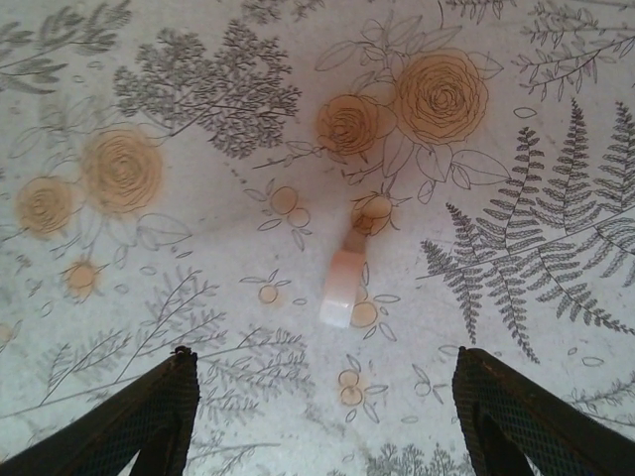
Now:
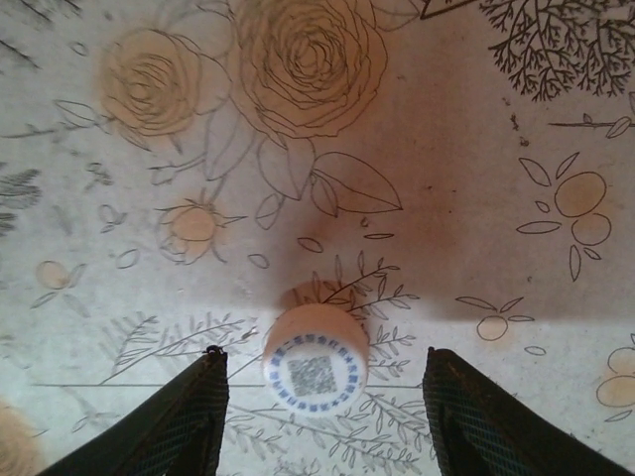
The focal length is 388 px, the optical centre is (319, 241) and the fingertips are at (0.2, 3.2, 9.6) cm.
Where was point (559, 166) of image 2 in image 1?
[266, 188]
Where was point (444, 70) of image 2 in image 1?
[190, 157]
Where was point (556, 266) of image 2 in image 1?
[288, 244]
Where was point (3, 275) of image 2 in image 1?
out of view
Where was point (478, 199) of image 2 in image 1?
[231, 218]
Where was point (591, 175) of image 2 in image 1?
[285, 188]
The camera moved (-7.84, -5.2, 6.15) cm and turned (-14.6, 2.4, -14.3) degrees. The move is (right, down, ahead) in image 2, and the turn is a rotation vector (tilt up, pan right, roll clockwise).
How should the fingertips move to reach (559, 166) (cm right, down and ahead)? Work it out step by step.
Same point in image 1: (266, 188)
Lens distortion: small
With the camera's turn undone = (266, 188) rotated by (14.6, -2.4, 14.3) degrees = (274, 67)
Parallax in x = 274 - 559 = -285 px
Pixels from centre = 274 - 319 = -45 px
Depth = (focal length · move right - pixels from centre · move ahead) / parallax = (388 · (-7.84) - (-45) · 6.15) / (-285) = (-3041.92 - (-276.75)) / (-285) = -2765.17 / (-285) = 9.7 cm
Right of the camera = (x - centre x) · depth / focal length = (559 - 319) · 9.7 / 388 = 6.0 cm
Down from the camera = (y - centre y) · depth / focal length = (166 - 241) · 9.7 / 388 = -1.9 cm
From the fingertips = (right, down, depth) - fingertips = (6.0, -1.9, 9.7) - (0.2, 3.2, 9.6) = (5.8, -5.1, 0.1) cm
Between the fingers? no
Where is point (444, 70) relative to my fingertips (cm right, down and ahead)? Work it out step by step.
Same point in image 1: (190, 157)
Lens distortion: small
With the camera's turn undone = (190, 157) rotated by (14.6, -2.4, 14.3) degrees = (198, 7)
Parallax in x = 198 - 444 = -246 px
Pixels from centre = 198 - 319 = -121 px
Depth = (focal length · move right - pixels from centre · move ahead) / parallax = (388 · (-7.84) - (-121) · 6.15) / (-246) = (-3041.92 - (-744.15)) / (-246) = -2297.77 / (-246) = 9.3 cm
Right of the camera = (x - centre x) · depth / focal length = (444 - 319) · 9.3 / 388 = 3.0 cm
Down from the camera = (y - centre y) · depth / focal length = (70 - 241) · 9.3 / 388 = -4.1 cm
From the fingertips = (right, down, depth) - fingertips = (3.0, -4.1, 9.3) - (0.2, 3.2, 9.6) = (2.8, -7.3, -0.3) cm
Between the fingers? no
